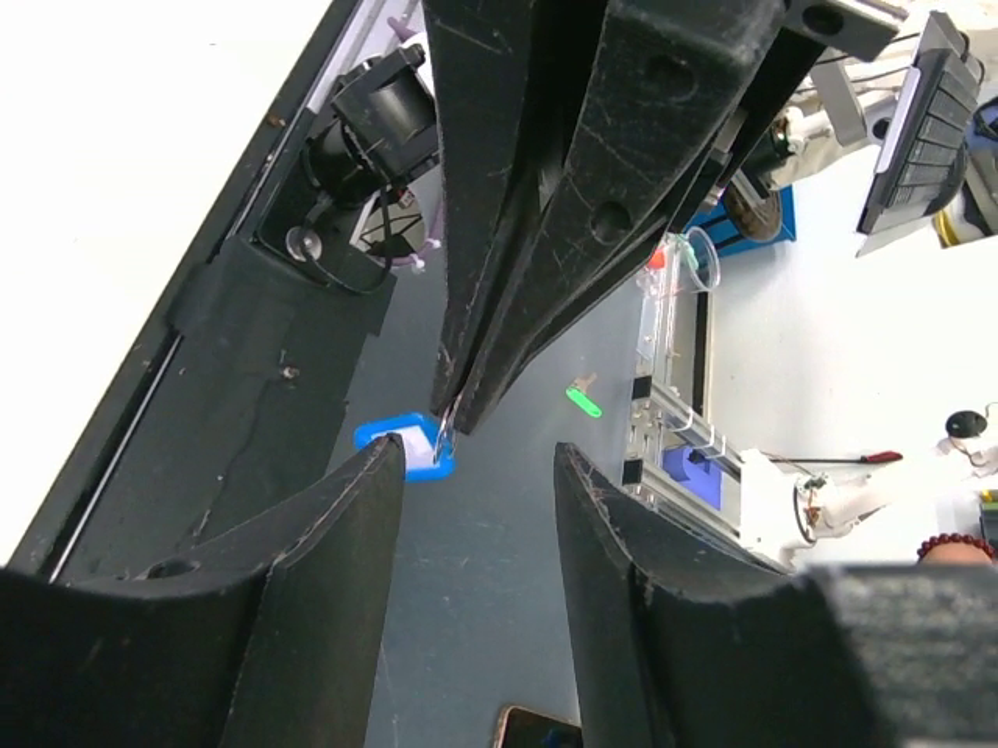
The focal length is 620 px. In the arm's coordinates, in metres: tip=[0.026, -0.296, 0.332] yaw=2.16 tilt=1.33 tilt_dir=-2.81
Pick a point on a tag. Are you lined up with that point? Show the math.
Tag: pixel (417, 429)
Spot straight below the gripper: (111, 529)
Gap right in the image ~ 0.008 m
Gap up in the image ~ 0.013 m
Image right, in the arm's axes = (cos(yaw), sin(yaw)) = (cos(2.16), sin(2.16)) = (-0.556, 0.831)
Image up, in the arm's axes = (-sin(yaw), cos(yaw)) = (-0.831, -0.556)
Move = gap right * image right + gap up * image up = 0.008 * (-0.556, 0.831) + 0.013 * (-0.831, -0.556) = (-0.015, -0.001) m
New position = tip + move = (0.026, -0.296) + (-0.015, -0.001) = (0.011, -0.297) m
Distance to move = sqrt((-0.015)**2 + (-0.001)**2) = 0.015 m
Lined up (within 0.02 m)? 0.015 < 0.02, so yes
